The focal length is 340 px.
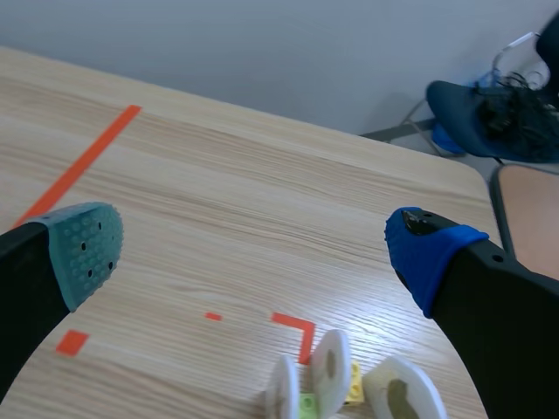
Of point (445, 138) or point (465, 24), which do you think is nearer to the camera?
point (465, 24)

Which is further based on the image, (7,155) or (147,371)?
(7,155)

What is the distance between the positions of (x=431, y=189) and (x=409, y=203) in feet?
0.17

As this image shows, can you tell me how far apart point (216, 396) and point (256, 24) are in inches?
39.66

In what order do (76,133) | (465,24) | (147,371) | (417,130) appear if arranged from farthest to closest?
1. (417,130)
2. (465,24)
3. (76,133)
4. (147,371)

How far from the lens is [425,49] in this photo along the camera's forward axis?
132.5cm

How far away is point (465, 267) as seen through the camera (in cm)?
8.2

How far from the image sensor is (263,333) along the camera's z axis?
32.1cm

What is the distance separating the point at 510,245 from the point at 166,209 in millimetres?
432

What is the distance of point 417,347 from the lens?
0.34 meters

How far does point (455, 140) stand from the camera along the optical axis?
119.1cm

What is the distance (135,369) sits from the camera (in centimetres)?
28.5

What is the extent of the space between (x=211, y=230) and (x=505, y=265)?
0.34m

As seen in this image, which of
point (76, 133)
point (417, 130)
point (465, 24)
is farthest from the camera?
point (417, 130)

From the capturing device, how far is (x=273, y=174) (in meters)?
0.46

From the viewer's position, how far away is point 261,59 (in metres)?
1.10

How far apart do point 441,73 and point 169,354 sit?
61.81 inches

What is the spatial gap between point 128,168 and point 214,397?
288 mm

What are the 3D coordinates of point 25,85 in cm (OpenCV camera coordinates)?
(-38.3, -18.2, 49.8)

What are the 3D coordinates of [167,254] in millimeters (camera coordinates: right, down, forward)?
(-123, 49, 358)

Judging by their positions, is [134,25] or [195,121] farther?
[134,25]

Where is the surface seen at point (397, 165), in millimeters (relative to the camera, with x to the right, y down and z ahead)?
(168, -64, 507)

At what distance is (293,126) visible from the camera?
1.733 feet
